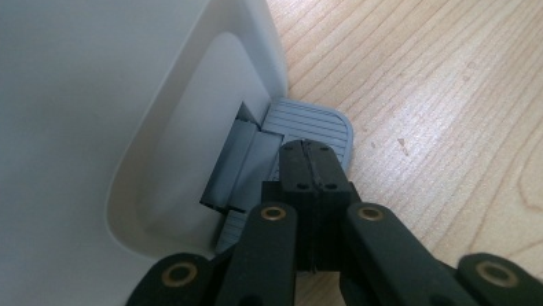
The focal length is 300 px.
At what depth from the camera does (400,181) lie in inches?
4.45

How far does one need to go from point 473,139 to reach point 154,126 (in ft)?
0.366

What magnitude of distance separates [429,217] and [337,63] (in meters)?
0.078

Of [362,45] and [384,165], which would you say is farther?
[362,45]

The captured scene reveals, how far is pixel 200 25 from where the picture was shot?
0.070 meters

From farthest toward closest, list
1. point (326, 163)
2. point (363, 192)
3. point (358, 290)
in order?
point (363, 192) > point (326, 163) > point (358, 290)

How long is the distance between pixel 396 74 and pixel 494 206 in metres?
0.064

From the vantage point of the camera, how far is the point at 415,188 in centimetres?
11.0

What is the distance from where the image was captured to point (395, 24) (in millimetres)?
140

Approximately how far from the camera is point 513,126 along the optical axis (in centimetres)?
10.9

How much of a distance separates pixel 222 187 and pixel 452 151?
8.7 centimetres

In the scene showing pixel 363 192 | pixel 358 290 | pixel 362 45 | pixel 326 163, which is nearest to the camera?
pixel 358 290

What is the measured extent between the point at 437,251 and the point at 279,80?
86 millimetres

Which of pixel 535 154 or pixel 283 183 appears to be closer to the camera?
pixel 283 183

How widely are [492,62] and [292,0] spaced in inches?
4.03

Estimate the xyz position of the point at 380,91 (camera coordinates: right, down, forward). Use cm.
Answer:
(4.7, -2.7, 12.9)

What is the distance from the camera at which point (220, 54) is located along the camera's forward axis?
3.32 inches

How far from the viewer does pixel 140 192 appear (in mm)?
71

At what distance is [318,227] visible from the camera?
3.01 inches

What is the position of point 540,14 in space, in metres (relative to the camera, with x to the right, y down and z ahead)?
(0.112, -0.058, 0.122)

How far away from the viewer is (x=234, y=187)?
99mm

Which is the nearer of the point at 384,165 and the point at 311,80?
the point at 384,165

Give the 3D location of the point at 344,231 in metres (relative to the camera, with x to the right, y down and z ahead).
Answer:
(0.017, 0.019, 0.072)
